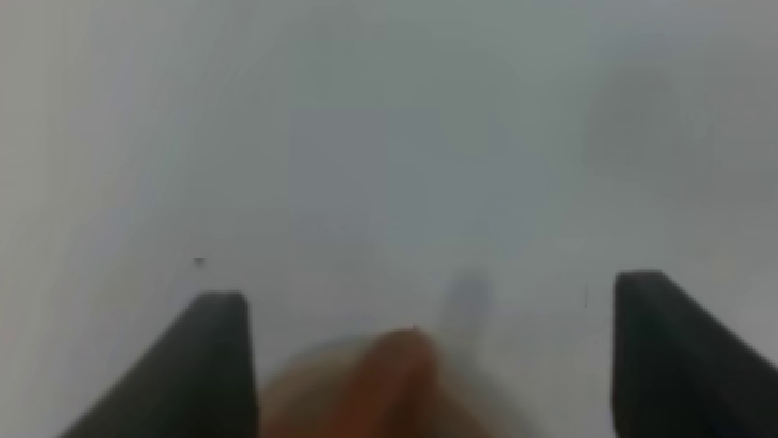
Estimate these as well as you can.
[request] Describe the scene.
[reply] A mostly bare, pale grey surface fills the view, with a small dark speck on the left. At the bottom, a blurry orange-brown object with a paler rounded shape around it sits between two dark gripper fingers. The picture is out of focus, so it's hard to say what the object is.
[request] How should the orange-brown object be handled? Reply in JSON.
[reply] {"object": "blurry orange-brown object at the bottom edge", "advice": "Get a clearer view first, then centre it between the fingers and close gently", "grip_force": "light"}
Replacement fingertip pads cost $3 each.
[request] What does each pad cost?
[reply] $3 each
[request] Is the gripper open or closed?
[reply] The gripper is open, with a wide gap between its two dark fingers.
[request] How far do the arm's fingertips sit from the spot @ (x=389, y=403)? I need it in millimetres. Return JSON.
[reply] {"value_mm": 165}
